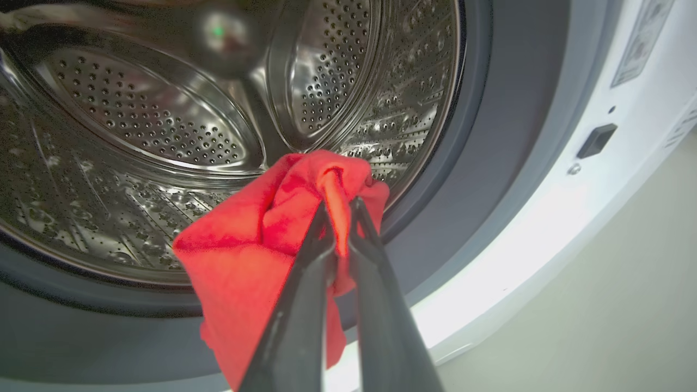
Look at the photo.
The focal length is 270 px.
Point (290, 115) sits 512 mm from the camera.
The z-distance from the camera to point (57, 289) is 158 mm.
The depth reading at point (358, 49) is 492 mm.
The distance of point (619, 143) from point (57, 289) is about 380 mm.
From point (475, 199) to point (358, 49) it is 401 mm.
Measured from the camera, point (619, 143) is 180 mm away.
